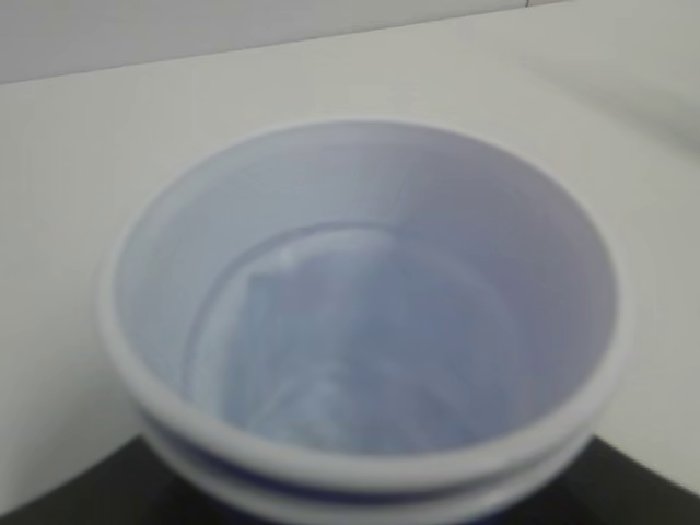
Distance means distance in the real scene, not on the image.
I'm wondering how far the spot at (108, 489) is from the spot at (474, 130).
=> Looks like 243 millimeters.
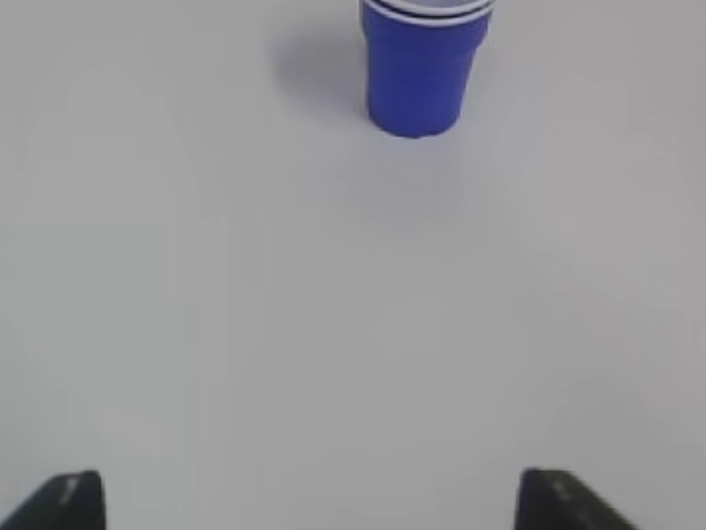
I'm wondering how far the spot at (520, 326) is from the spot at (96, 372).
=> Looks like 184 millimeters.
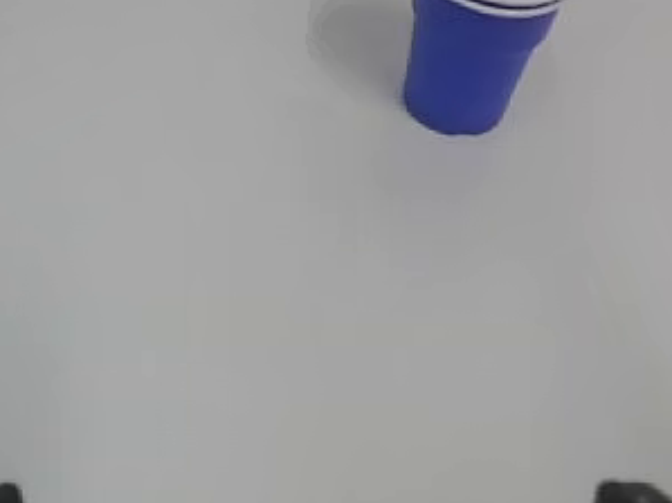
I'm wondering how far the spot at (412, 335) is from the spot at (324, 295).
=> Looks like 39 millimeters.
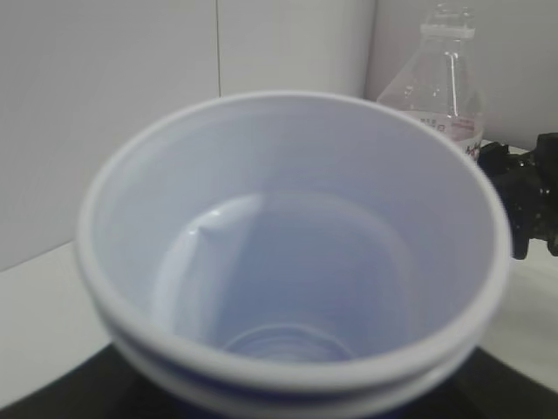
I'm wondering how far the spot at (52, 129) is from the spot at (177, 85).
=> Looks like 135 millimeters.
